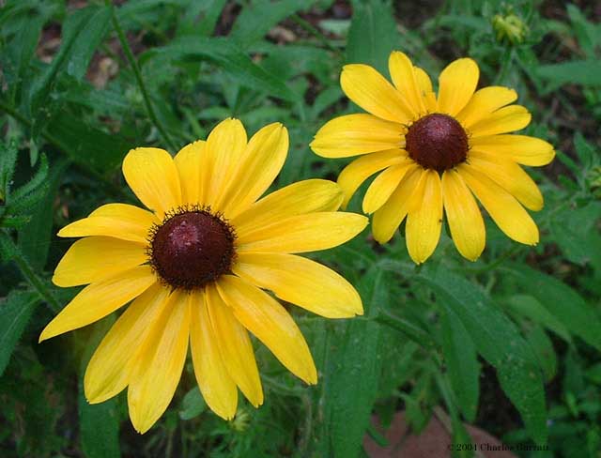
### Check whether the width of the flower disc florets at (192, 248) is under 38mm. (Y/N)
Y.

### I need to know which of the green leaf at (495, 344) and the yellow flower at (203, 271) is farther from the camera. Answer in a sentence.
Of the pair the green leaf at (495, 344) and the yellow flower at (203, 271), the one farther out is the green leaf.

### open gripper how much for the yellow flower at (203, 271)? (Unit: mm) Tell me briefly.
The true width of the yellow flower at (203, 271) is 70mm.

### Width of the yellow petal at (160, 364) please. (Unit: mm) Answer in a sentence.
The real width of the yellow petal at (160, 364) is roughly 10mm.

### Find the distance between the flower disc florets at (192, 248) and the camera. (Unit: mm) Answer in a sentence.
In this image, the depth of the flower disc florets at (192, 248) is roughly 213mm.

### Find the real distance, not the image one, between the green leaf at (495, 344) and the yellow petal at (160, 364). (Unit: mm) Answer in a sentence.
As the crow flies, the green leaf at (495, 344) to the yellow petal at (160, 364) is 91mm.

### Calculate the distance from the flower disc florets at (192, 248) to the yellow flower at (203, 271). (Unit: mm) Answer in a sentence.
Measured in 3D, the distance from the flower disc florets at (192, 248) to the yellow flower at (203, 271) is 6mm.

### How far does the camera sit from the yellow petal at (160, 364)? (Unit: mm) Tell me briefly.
The depth of the yellow petal at (160, 364) is 211mm.

